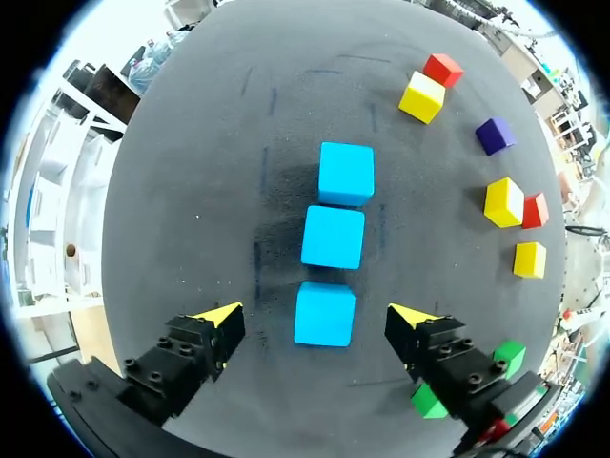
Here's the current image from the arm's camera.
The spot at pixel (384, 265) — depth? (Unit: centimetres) 12.8
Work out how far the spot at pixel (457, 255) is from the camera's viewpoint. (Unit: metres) 0.127
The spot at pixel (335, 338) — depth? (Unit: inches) 3.7
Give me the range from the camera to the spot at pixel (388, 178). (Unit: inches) 5.3
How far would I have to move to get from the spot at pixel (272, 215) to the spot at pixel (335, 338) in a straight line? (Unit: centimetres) 8.7
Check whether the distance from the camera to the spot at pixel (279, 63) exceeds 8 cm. Yep.
